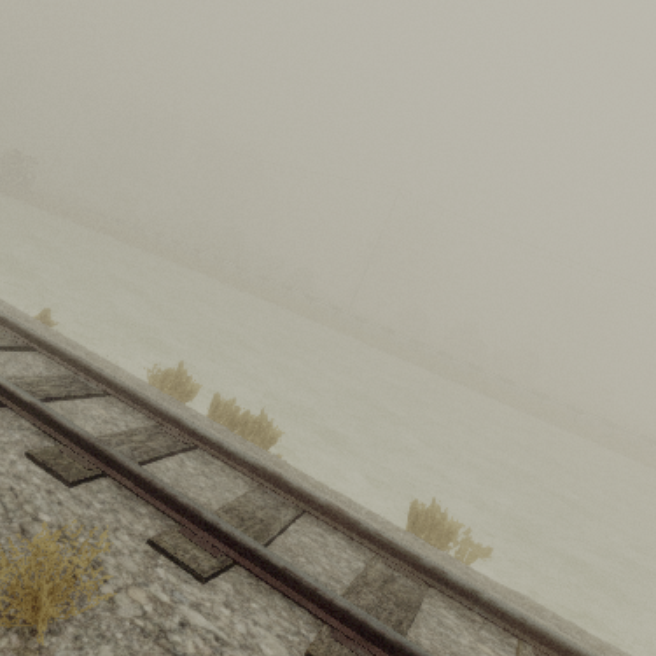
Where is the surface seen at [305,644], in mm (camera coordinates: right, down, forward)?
(-177, 2189, 3877)

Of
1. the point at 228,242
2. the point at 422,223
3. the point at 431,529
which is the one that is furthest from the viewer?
the point at 422,223

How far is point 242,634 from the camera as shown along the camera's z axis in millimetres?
3707

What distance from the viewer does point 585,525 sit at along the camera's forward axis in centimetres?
1561

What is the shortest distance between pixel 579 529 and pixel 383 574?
11.8 metres

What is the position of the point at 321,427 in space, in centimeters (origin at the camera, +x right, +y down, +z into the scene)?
(-26, 256, 1441)

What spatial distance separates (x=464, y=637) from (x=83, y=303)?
50.6 feet

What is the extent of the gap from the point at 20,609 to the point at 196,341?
612 inches

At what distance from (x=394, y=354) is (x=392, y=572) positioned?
29.3 m

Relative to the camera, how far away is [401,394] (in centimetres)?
2386

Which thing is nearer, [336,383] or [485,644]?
[485,644]

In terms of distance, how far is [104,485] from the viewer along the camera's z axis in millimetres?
4706

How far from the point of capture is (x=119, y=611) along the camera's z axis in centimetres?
359

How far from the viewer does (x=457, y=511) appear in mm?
12421

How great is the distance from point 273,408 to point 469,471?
6055 millimetres

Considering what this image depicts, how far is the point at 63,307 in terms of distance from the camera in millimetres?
15590

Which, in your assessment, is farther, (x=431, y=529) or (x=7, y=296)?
(x=7, y=296)

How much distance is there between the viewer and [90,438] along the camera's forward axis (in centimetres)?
493

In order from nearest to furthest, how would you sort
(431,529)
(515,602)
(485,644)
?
1. (485,644)
2. (515,602)
3. (431,529)

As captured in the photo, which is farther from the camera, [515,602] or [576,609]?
[576,609]

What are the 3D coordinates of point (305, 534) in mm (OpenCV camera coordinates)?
(-249, 2007, 5446)
